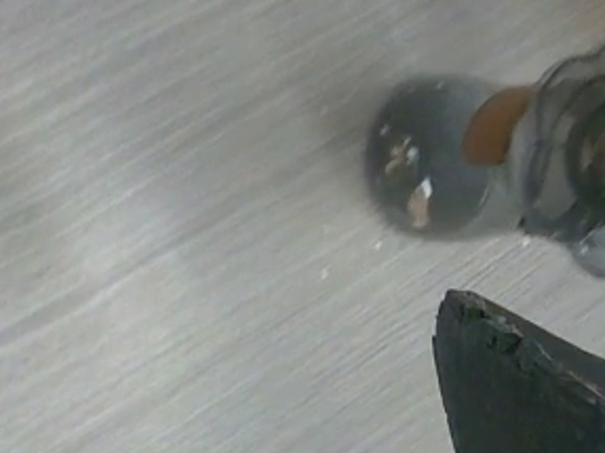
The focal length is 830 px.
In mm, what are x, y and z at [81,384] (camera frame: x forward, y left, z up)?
(395, 107, -77)

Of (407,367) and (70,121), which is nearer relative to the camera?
(70,121)

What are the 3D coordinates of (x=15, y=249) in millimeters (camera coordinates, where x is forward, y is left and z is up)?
(377, 134, -11)

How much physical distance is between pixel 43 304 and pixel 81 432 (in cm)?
6.6

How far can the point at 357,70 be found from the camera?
43.9cm

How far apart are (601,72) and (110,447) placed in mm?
278

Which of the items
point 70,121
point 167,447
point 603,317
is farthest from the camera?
point 603,317

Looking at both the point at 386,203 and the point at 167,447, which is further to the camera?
the point at 386,203

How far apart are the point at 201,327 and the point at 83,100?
127 millimetres

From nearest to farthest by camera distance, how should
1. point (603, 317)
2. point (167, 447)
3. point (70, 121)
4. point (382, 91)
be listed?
point (70, 121)
point (167, 447)
point (382, 91)
point (603, 317)

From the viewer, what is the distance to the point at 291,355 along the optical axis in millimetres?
438

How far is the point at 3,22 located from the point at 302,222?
178 mm

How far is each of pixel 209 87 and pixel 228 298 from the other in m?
0.11

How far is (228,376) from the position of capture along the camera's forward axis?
16.74 inches

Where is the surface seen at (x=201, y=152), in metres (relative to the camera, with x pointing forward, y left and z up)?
(0.409, 0.051, 0.037)

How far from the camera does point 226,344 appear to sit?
0.42m

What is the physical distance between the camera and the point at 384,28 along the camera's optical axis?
1.457 ft

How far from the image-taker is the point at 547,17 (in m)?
0.48

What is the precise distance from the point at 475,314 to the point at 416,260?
33.3 cm

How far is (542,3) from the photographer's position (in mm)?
483

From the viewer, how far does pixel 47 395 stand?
38.9 cm

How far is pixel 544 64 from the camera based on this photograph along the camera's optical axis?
0.49 meters

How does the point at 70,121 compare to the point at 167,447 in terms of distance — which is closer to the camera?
the point at 70,121
